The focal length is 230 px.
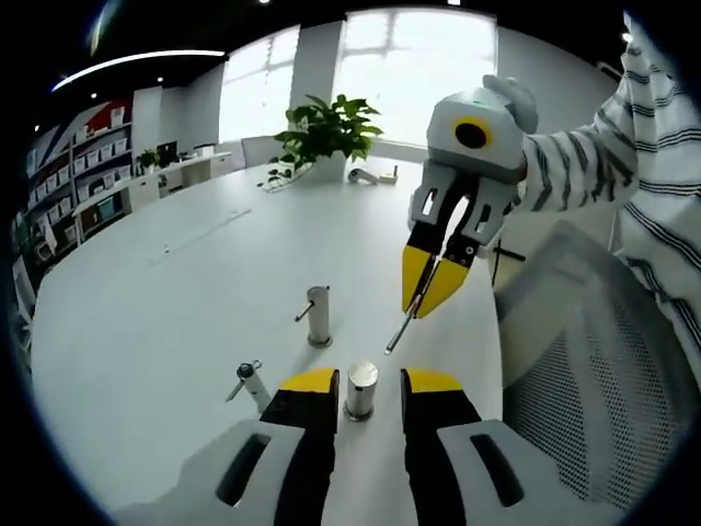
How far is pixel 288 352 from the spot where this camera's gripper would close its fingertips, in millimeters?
132

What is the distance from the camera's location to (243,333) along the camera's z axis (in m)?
0.225

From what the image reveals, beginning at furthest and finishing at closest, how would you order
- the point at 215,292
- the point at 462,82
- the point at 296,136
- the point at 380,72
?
the point at 380,72 → the point at 462,82 → the point at 296,136 → the point at 215,292

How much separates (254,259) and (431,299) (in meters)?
0.304

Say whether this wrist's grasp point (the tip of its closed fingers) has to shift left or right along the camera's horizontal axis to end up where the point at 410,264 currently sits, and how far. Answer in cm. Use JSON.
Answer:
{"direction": "right", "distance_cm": 2.8}

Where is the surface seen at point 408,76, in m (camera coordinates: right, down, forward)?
(0.442, -2.042, 1.819)

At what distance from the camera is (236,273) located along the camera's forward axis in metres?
0.315

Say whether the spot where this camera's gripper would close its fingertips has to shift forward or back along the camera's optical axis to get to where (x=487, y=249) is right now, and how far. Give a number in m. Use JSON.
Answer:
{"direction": "forward", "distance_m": 0.036}

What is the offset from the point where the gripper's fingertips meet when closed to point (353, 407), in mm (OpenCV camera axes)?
(-14, 47, 39)

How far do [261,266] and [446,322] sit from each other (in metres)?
0.279

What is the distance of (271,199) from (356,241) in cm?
35.3

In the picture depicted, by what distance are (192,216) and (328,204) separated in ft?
1.293

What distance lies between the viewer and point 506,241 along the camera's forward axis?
7.139 ft

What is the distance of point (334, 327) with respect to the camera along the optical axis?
25.3 centimetres

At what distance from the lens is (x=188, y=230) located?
0.427 m

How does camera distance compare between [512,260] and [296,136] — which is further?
[512,260]

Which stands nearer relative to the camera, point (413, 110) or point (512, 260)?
point (413, 110)

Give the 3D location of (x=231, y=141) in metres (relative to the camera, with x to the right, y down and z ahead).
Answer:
(-2.301, -2.160, 3.055)

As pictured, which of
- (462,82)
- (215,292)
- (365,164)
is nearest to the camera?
(215,292)

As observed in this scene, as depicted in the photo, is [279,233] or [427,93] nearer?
[279,233]

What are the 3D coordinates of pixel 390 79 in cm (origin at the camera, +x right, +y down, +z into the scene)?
(26.0, -204.3, 189.7)

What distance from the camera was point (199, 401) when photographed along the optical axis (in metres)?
0.146

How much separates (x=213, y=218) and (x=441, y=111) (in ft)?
1.866

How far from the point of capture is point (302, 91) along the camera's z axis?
7.270 feet

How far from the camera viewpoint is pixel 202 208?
0.549m

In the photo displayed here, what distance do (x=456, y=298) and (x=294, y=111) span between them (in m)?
0.842

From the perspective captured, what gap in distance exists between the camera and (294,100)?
90.93 inches
